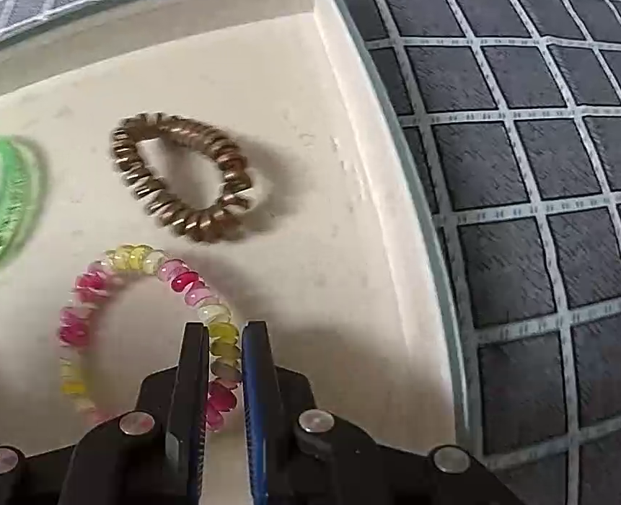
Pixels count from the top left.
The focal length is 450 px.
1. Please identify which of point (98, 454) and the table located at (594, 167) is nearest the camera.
point (98, 454)
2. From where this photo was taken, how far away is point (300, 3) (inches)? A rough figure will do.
~7 in
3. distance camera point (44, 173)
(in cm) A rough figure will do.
~16 cm
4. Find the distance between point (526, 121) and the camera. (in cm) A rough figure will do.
~17 cm
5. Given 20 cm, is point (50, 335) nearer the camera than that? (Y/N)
Y
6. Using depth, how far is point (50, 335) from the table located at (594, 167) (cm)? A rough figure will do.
~23 cm
